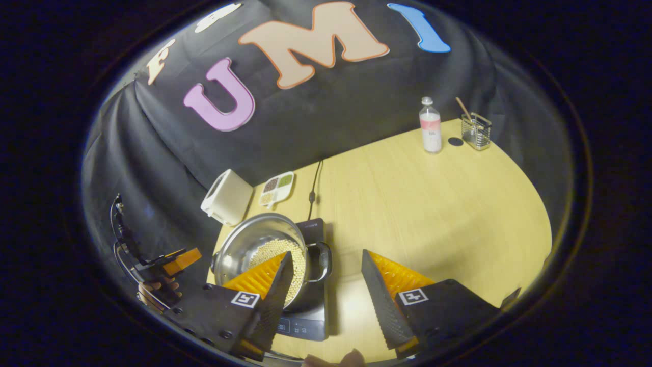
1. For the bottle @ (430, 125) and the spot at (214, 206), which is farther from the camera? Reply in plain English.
Farther: the spot at (214, 206)
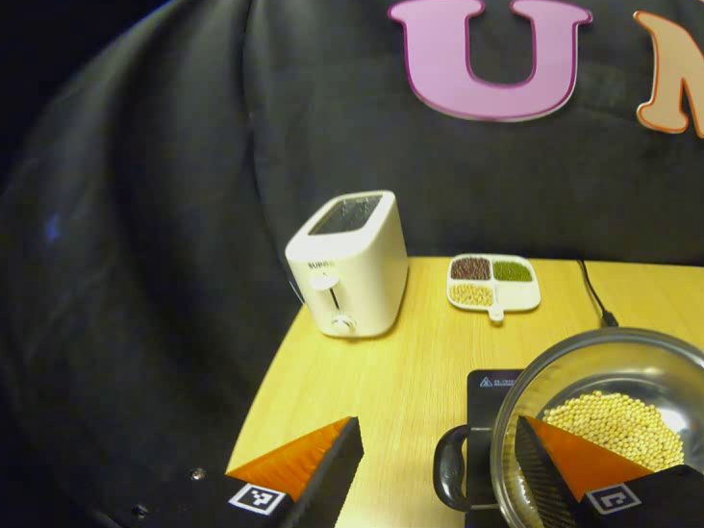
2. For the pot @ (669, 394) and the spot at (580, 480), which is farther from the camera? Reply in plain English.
Farther: the pot @ (669, 394)
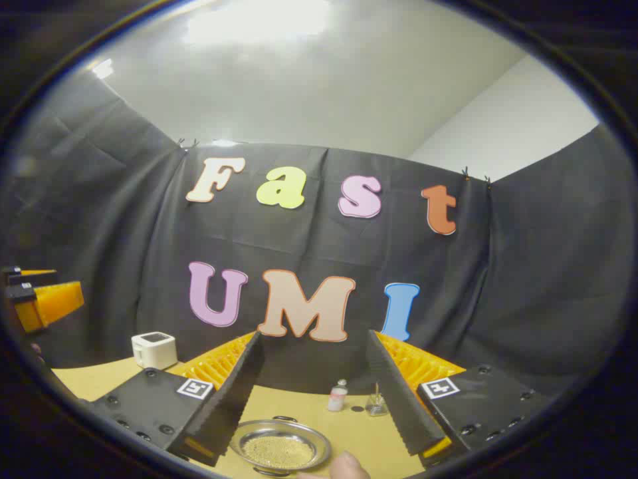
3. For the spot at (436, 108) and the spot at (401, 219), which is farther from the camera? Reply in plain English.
Farther: the spot at (436, 108)
